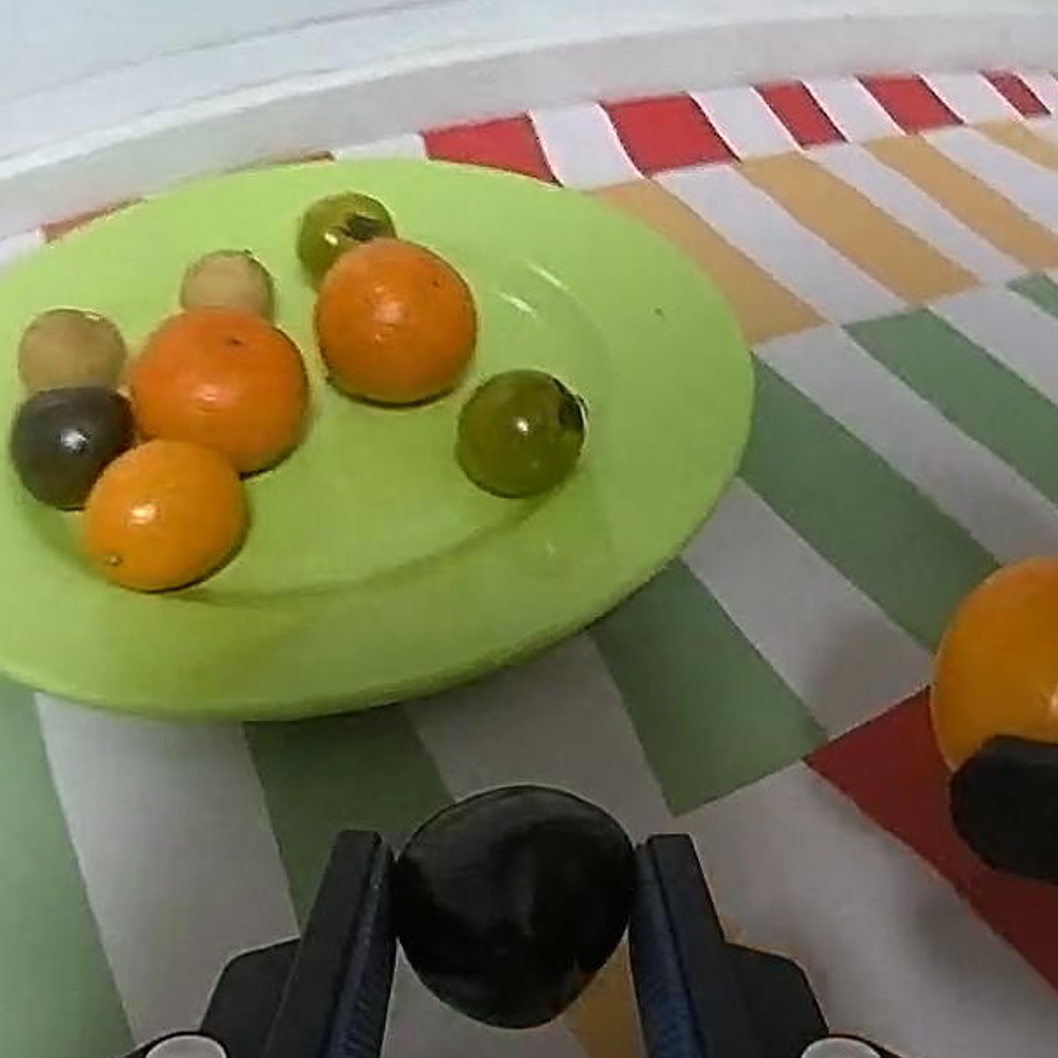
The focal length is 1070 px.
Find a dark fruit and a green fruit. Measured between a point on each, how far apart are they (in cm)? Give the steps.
Dark fruit: pixel (518, 885), depth ≈ 10.8 cm
Green fruit: pixel (518, 429), depth ≈ 22.4 cm
Difference in the image plane ≈ 6.5 cm
Depth difference = 22.4 - 10.8 = 11.6 cm
Distance = √(difference in the image plane² + depth difference²) = √(6.5² + 11.6²) = 13.3 cm
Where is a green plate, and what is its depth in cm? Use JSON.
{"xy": [383, 579], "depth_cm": 22.0}
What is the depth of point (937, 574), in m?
0.229
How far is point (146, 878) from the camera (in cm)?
17.9
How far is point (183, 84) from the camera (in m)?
0.314
